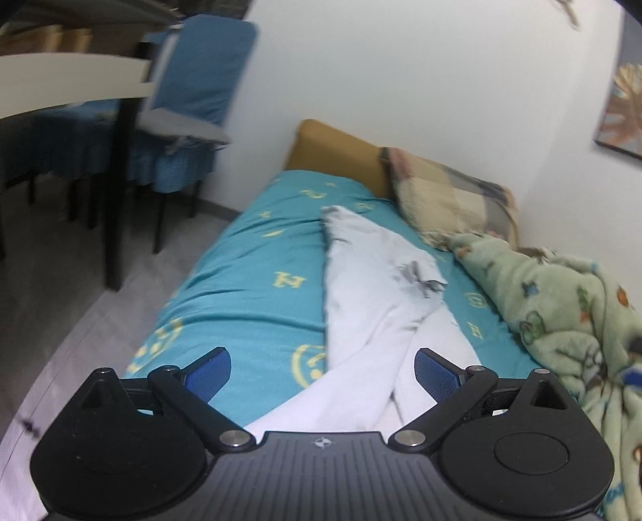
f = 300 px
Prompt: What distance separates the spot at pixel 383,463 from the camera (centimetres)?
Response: 5 cm

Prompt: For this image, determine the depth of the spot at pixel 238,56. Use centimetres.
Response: 94 cm

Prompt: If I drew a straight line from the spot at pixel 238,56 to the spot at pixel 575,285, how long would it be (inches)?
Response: 55 in

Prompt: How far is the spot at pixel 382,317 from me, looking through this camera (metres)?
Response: 0.38 m

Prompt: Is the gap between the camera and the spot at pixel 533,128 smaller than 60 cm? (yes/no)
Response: No

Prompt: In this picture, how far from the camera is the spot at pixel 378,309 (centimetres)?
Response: 39 cm

